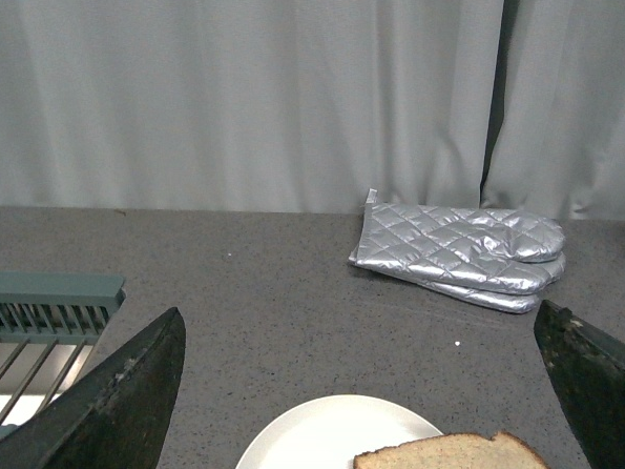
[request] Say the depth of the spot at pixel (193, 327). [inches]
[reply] 17.6 in
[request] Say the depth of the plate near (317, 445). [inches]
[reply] 13.3 in
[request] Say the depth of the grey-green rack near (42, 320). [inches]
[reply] 19.6 in
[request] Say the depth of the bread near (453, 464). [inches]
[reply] 11.8 in
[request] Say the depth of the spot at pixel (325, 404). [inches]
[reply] 14.0 in
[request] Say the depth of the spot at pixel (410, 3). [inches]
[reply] 19.4 in
